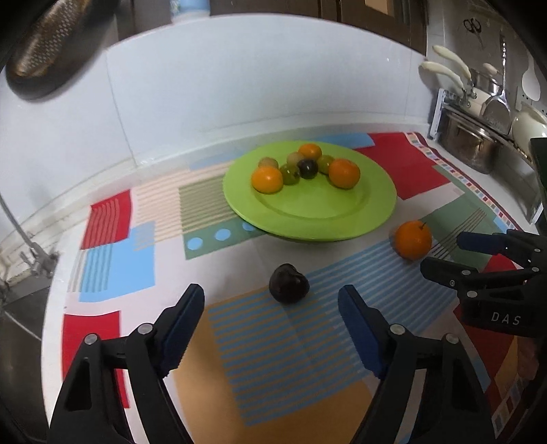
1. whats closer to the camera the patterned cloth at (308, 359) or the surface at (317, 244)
the patterned cloth at (308, 359)
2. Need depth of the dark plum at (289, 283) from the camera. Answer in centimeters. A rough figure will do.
15 centimeters
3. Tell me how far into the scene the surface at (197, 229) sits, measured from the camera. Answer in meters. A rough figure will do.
0.22 meters
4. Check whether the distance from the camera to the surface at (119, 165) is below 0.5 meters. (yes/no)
yes
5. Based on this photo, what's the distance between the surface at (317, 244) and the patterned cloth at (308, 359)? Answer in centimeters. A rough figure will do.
11 centimeters
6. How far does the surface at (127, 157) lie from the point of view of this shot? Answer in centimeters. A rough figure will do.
25 centimeters
